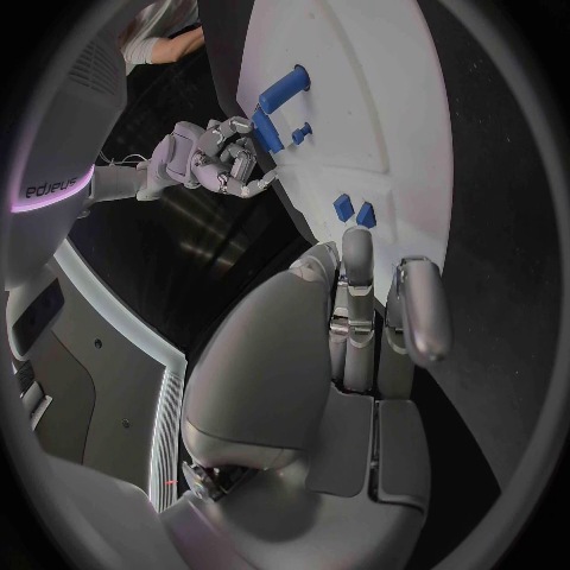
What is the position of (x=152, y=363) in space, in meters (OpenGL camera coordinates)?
(-1.055, -0.479, -0.979)

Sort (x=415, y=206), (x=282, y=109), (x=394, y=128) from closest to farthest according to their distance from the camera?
(x=394, y=128)
(x=415, y=206)
(x=282, y=109)

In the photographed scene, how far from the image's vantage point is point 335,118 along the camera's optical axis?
10.1 cm

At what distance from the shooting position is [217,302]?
105.4 centimetres

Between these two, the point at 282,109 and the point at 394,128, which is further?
the point at 282,109

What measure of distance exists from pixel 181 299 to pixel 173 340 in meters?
0.47

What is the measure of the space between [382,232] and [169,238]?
3.340 ft

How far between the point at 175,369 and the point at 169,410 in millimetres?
275

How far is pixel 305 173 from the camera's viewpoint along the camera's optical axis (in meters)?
0.24

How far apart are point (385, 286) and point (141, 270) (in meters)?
1.30

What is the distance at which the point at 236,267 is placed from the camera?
939 mm

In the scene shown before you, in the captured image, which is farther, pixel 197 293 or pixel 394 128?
pixel 197 293

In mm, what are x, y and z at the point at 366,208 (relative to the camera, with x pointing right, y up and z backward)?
(80, 63, -139)

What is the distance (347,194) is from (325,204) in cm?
8.4

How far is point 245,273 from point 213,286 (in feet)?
0.76

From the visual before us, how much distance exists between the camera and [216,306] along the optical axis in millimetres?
1075

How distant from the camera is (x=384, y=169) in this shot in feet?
0.32

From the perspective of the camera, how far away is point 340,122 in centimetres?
10.0

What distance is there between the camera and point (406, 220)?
11.2 cm

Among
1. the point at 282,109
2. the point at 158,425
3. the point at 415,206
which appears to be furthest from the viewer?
the point at 158,425

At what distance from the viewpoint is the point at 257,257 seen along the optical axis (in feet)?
3.01

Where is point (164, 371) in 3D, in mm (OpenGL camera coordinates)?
(-980, -535, -1033)
